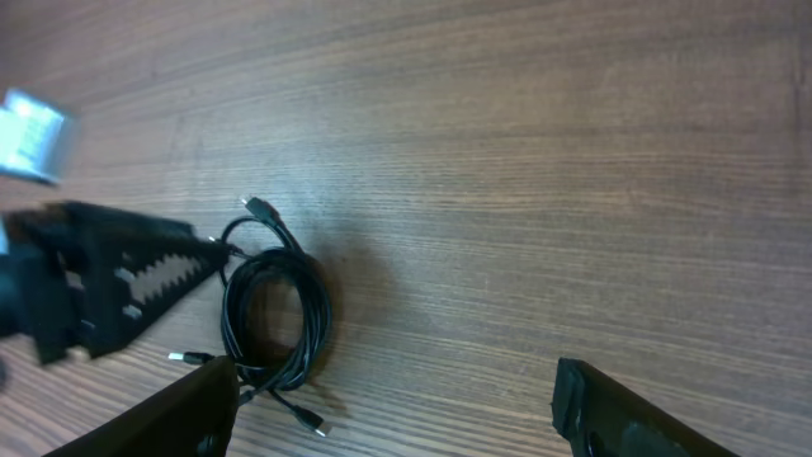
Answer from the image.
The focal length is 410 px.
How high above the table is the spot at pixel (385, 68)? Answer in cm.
About 0.0 cm.
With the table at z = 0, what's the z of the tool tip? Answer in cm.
About 16.3 cm.
